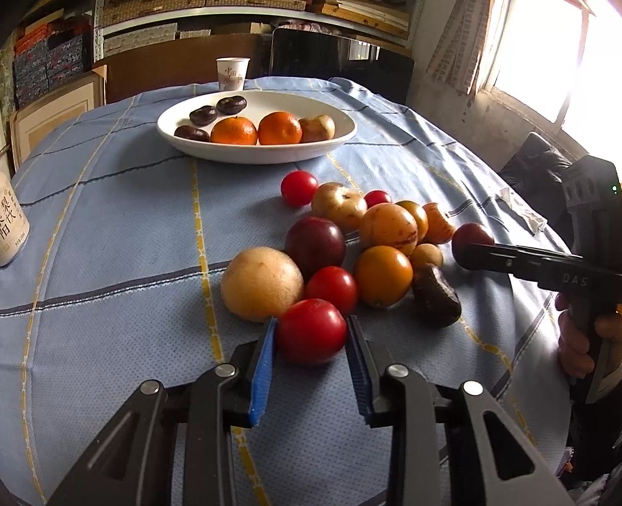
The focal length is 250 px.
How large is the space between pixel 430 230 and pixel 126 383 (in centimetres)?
24.6

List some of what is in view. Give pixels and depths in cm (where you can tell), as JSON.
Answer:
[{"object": "blue checked cloth", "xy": [109, 245], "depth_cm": 15.3}, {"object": "large tan fruit", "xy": [260, 288], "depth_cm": 12.6}, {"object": "white can", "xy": [4, 224]}, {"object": "paper cup", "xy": [232, 73], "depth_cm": 41.6}, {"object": "red tomato", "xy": [309, 330], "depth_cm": 10.5}, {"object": "white oval dish", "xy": [256, 151], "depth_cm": 20.7}]

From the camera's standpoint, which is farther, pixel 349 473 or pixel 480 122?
pixel 480 122

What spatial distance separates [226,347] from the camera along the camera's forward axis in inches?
4.92

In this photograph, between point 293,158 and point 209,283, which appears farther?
point 293,158

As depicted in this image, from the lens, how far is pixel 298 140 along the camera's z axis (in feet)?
0.798

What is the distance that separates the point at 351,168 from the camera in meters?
0.284

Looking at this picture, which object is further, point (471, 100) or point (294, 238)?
point (471, 100)

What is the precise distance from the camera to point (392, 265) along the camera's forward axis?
0.465 feet

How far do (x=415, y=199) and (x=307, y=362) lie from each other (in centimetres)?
22.7

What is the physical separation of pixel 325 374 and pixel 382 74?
1746 millimetres

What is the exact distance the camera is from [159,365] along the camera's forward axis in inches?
4.24

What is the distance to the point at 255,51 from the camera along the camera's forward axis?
980 millimetres

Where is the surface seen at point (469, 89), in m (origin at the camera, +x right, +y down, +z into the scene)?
(0.906, -0.952, 1.004)

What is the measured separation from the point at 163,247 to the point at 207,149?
3.85 inches

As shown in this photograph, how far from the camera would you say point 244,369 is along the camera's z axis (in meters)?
0.079

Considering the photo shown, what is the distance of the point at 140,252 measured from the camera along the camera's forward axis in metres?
0.156

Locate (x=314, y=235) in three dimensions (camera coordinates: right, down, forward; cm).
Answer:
(0.2, -1.1, 15.2)
